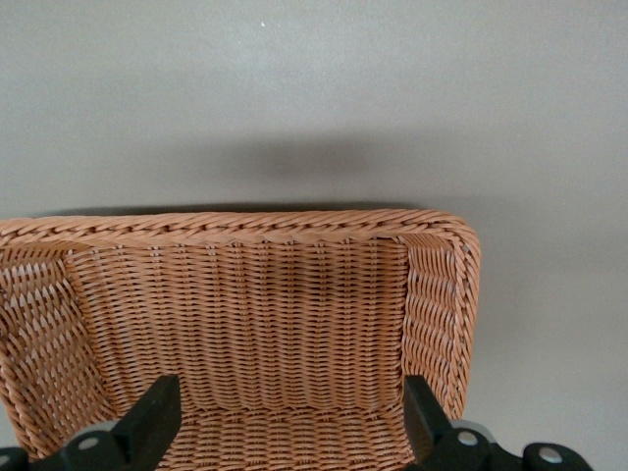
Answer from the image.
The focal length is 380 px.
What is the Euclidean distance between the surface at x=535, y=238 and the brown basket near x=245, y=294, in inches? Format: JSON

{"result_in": 9.6}

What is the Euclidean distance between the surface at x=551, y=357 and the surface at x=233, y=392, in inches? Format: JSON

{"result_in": 11.7}

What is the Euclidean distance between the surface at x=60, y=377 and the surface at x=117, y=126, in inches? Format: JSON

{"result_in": 8.2}

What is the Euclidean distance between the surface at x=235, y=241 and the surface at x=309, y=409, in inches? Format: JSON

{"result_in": 7.0}

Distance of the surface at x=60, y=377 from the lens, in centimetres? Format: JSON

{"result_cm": 30.7}

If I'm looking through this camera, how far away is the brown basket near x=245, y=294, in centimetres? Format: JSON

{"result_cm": 31.3}

